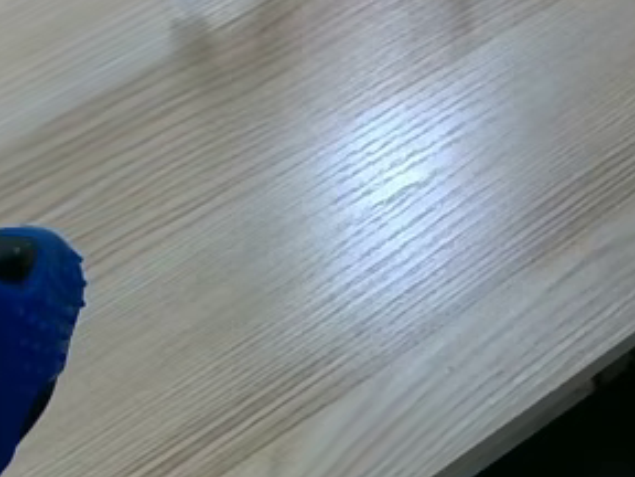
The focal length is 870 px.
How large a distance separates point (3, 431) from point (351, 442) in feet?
0.589

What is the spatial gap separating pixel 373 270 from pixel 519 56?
0.107m

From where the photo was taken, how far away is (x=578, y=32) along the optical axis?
0.337 m

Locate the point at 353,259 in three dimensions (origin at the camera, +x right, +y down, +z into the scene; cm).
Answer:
(1.2, 0.7, 30.0)

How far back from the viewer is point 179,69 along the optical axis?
355 mm

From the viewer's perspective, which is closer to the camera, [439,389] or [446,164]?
[439,389]

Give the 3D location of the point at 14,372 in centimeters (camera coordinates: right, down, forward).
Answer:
(-3.5, 1.6, 10.0)

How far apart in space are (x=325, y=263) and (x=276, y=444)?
65 mm

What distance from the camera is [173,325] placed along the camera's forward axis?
0.971 feet

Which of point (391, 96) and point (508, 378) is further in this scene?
point (391, 96)

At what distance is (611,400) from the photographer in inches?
19.37

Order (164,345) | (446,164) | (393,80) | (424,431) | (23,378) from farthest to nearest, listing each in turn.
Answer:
(393,80)
(446,164)
(164,345)
(424,431)
(23,378)

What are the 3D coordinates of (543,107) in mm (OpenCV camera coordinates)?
(84, -49, 321)

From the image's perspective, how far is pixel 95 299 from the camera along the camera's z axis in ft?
1.000

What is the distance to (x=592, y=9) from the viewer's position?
342 mm

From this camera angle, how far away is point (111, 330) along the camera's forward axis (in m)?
0.298

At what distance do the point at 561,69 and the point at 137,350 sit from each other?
187mm

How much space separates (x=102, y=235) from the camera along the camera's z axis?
12.53 inches

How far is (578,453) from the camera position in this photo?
48.2cm

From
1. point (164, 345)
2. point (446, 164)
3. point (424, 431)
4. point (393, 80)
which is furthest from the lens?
point (393, 80)

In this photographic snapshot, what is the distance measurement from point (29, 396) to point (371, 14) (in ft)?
0.921

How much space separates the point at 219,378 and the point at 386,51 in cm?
14.7

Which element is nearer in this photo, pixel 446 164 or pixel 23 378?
pixel 23 378
